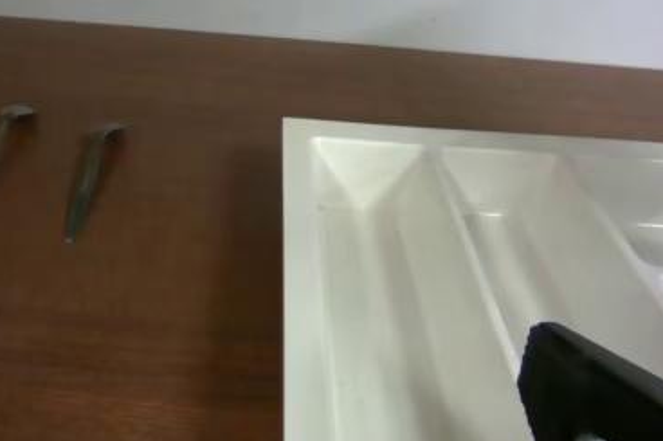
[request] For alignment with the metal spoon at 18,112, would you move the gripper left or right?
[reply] left
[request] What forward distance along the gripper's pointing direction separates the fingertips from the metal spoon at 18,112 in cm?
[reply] 35.4
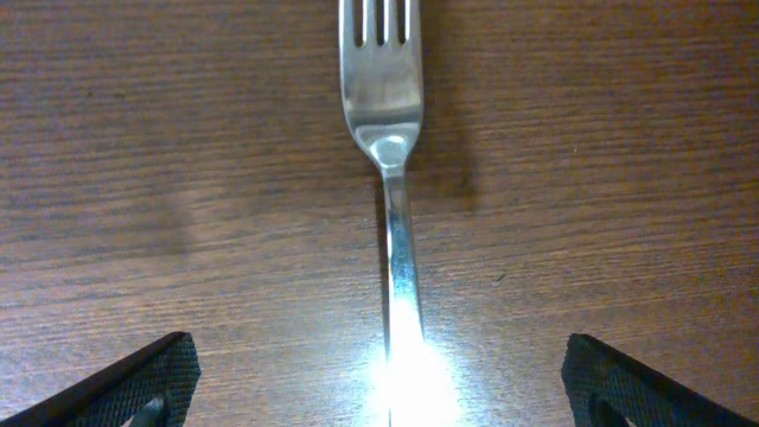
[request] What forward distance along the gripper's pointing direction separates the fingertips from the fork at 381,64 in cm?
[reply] 5.3
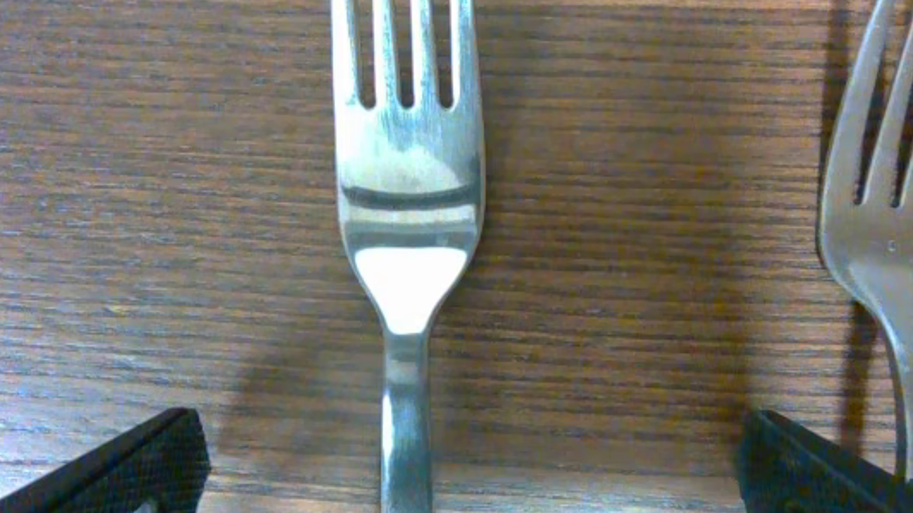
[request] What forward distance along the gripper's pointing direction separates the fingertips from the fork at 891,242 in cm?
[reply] 1.7
